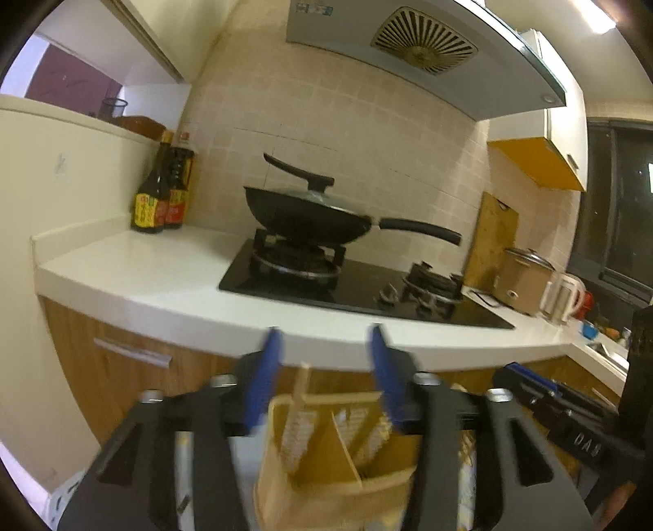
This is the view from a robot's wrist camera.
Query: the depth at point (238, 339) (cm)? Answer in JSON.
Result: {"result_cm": 29.3}
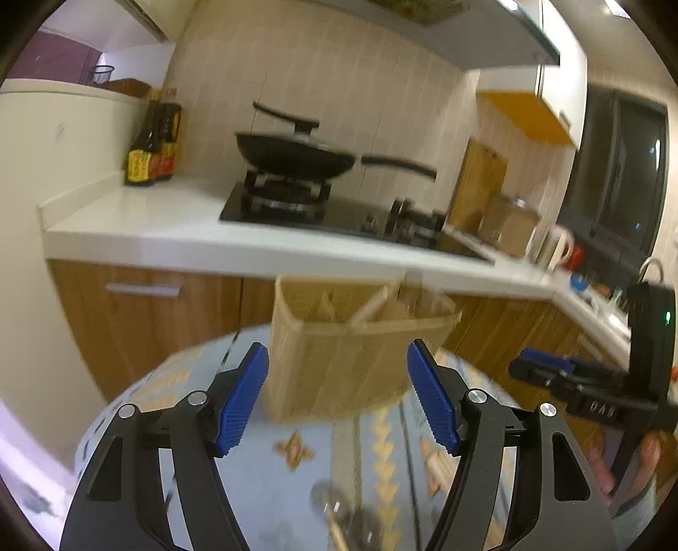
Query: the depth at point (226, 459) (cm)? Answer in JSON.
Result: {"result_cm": 18.9}
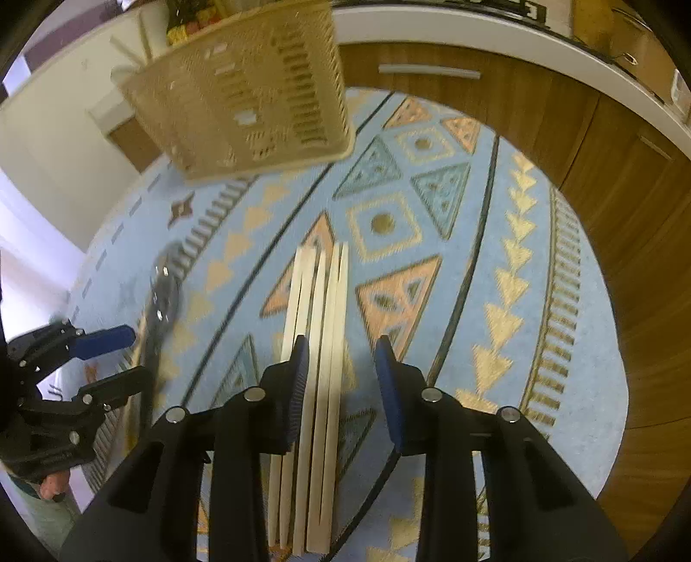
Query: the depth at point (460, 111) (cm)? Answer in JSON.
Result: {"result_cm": 32.4}
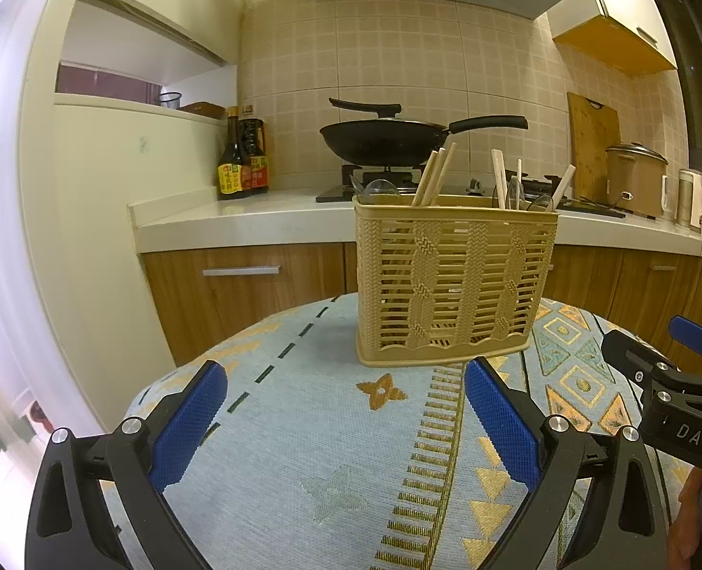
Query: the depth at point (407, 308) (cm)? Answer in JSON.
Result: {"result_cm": 24.6}
